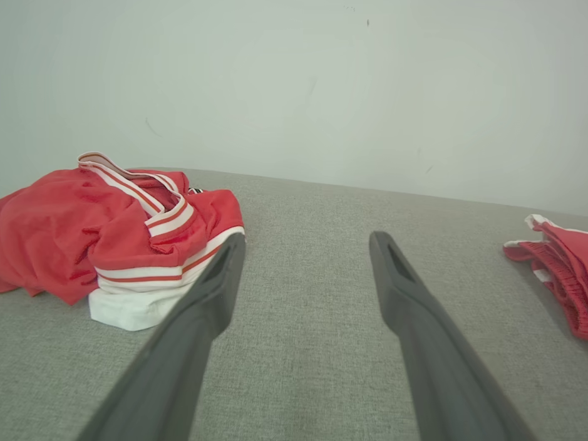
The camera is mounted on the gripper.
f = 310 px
Is the distance from the camera to pixel (10, 181) smaller than the distance from the camera to pixel (84, 312)? Format: JSON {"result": false}
am i right that pixel (376, 359) is further from camera than pixel (334, 76)
Format: JSON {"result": false}
Measured from the camera, is pixel (59, 274) farther than pixel (171, 15)? Format: JSON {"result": false}
Tell me the distance between the camera and pixel (70, 366). Use cm. Format: JSON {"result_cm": 19.5}
how far is pixel (334, 76) from pixel (70, 366) in real life
Use cm. Format: JSON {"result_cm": 57.7}
Can you estimate how far pixel (84, 312) is from pixel (59, 274)? Use cm. Format: JSON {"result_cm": 3.4}
